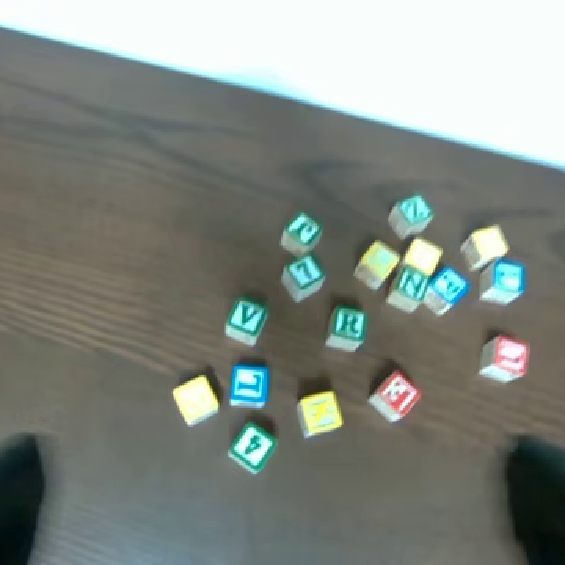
The gap between the jaw tips and the yellow cube @ column 195, row 397 is about 34.8 centimeters.
